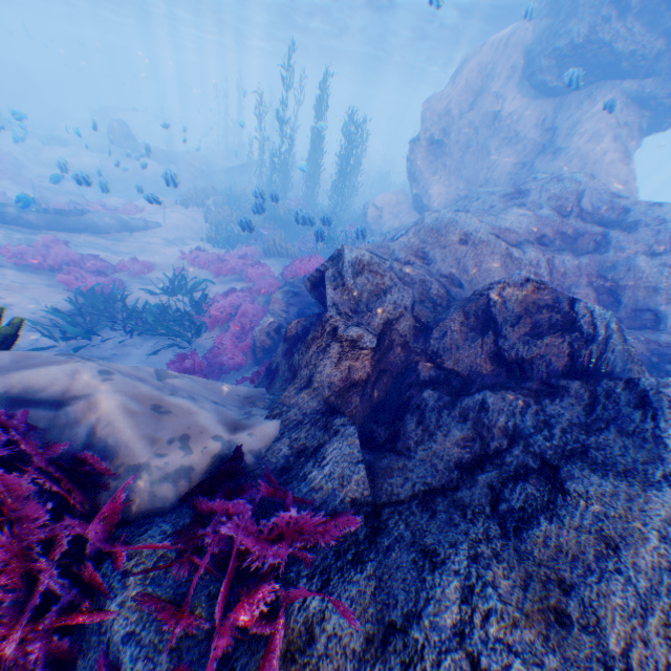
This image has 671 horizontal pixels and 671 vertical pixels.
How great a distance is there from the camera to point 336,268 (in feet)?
16.5

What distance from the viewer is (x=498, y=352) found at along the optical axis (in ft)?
15.2

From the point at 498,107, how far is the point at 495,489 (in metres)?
17.4

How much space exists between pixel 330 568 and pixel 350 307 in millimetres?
3144

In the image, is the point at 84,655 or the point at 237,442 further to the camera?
the point at 237,442

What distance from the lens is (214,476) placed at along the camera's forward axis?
2957 millimetres

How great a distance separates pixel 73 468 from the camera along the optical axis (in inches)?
97.8

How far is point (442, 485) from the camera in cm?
306

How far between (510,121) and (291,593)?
719 inches

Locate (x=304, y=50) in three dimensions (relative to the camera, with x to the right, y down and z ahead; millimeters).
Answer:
(-3572, -32877, 38750)

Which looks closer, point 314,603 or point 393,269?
point 314,603

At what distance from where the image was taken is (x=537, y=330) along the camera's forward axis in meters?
4.33

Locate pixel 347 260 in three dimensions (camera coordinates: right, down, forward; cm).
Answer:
(18, -112, 503)

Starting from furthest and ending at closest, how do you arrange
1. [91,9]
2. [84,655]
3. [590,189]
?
[91,9], [590,189], [84,655]

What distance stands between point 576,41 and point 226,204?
16.7 m

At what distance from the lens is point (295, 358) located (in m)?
5.04

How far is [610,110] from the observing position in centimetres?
1032

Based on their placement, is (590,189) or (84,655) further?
(590,189)

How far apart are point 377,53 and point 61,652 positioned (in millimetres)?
43977

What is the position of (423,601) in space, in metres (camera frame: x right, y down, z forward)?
(0.53, 1.62, 2.04)

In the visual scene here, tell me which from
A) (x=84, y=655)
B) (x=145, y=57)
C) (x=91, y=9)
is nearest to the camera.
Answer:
(x=84, y=655)

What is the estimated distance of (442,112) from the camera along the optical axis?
1561 cm

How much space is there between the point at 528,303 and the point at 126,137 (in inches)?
1173
